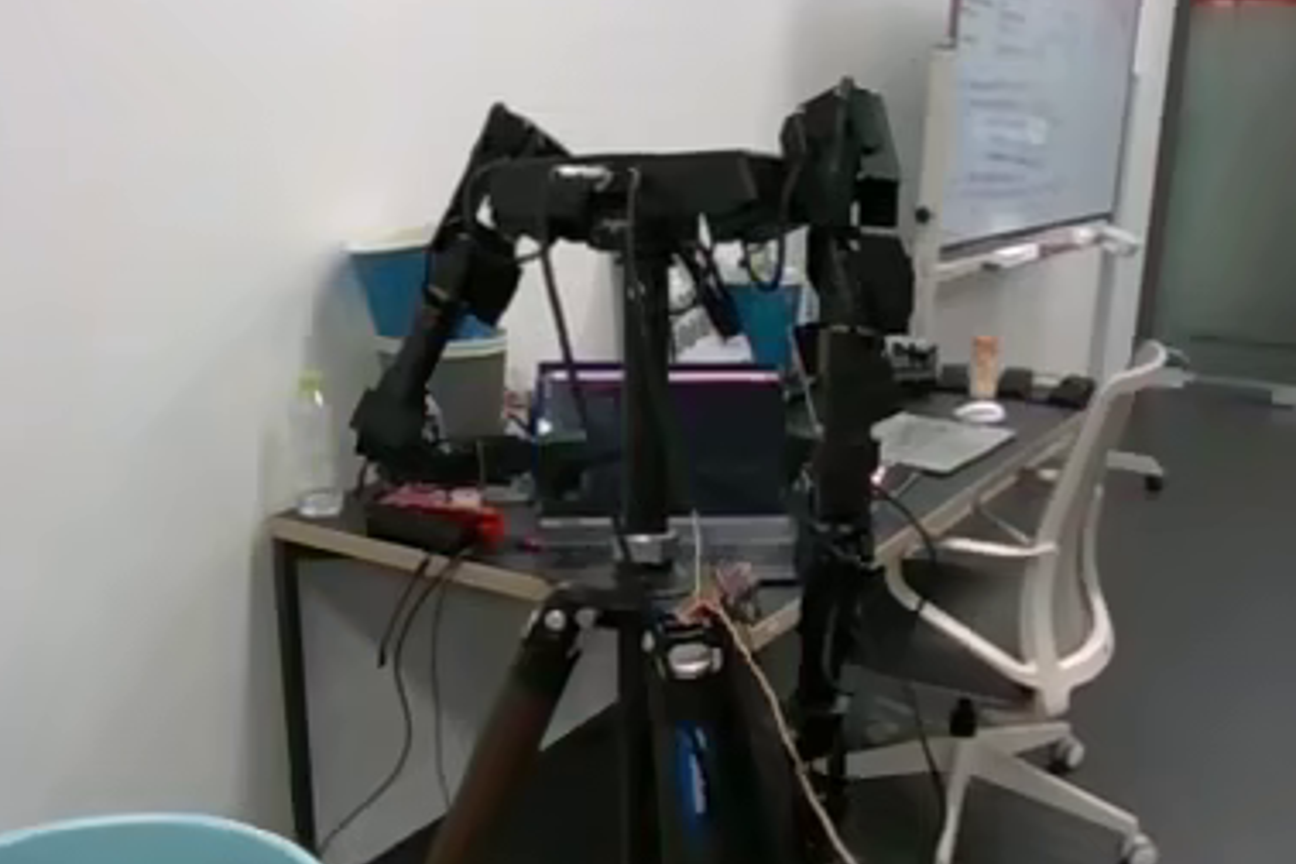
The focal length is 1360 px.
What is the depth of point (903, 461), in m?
2.341
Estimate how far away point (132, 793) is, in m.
1.842
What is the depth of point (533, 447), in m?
1.214
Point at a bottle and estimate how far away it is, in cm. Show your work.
Position in the image: (310, 423)
Opposite edges: (307, 371), (320, 515)
Span in pixels = sqrt((320 - 307)**2 + (515 - 371)**2) = 145 px
Actual span ~ 21.3 cm
Distance = focal length * actual span / span in pixels = 1360 * 21.3 / 145 = 199.8 cm
